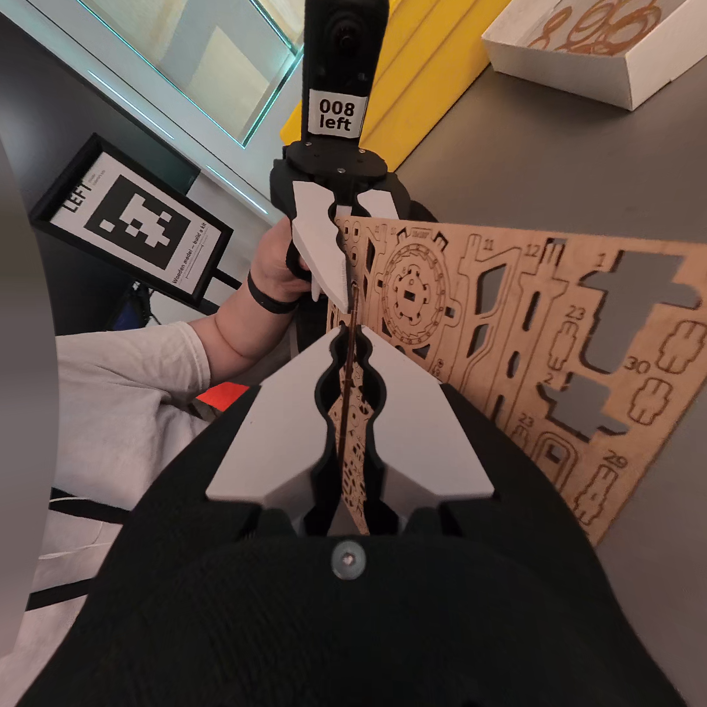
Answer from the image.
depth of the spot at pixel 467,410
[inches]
The depth is 3.4 inches.
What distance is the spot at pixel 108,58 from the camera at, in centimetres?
Estimated at 184.8 centimetres.
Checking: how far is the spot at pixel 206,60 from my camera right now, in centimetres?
Roughly 196.4 centimetres from the viewpoint.
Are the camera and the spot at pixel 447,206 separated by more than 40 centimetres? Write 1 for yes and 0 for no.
0
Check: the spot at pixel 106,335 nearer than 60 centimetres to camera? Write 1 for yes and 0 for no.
1
